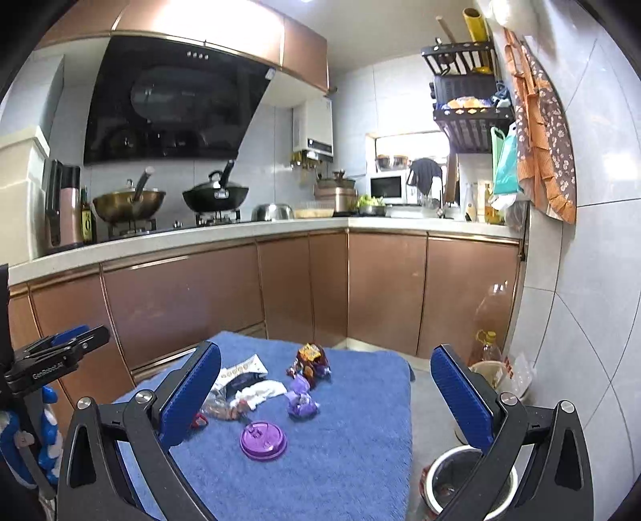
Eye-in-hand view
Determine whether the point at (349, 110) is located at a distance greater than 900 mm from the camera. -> yep
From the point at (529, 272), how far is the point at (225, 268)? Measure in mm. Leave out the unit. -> 1080
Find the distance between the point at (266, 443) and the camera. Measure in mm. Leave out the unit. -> 324
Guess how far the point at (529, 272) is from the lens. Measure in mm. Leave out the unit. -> 670
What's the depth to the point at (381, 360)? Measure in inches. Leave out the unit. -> 23.2
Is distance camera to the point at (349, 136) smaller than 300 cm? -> yep
